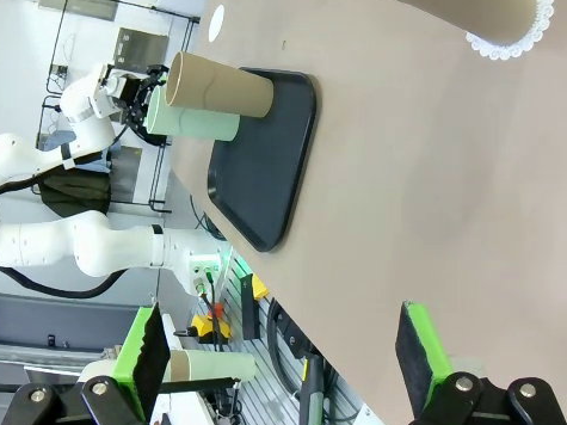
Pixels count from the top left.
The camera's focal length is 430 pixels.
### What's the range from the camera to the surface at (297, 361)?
~0.79m

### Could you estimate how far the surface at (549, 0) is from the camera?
~0.27m

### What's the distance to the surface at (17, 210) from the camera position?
~3.81m

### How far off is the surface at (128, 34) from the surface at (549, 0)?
~4.28m

